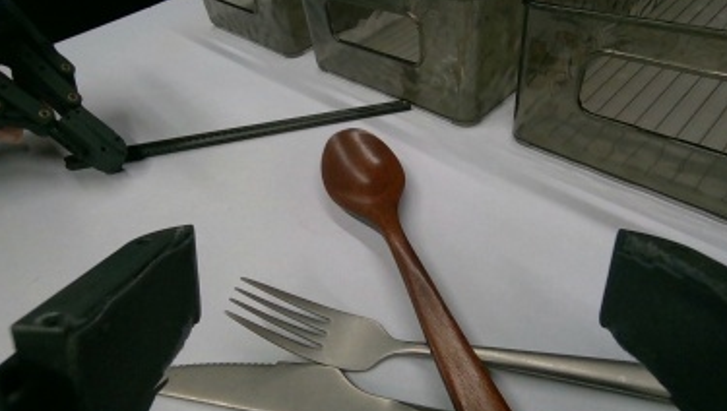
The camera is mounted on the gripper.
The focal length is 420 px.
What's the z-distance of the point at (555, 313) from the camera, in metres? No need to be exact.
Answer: 0.16 m
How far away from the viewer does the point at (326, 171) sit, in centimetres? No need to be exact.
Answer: 22 cm
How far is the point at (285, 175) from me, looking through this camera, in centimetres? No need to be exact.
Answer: 25 cm
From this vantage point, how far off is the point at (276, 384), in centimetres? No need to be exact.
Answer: 16 cm
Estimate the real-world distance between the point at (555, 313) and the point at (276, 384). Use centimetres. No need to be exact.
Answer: 11 cm
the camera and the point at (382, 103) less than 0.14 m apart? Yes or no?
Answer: No
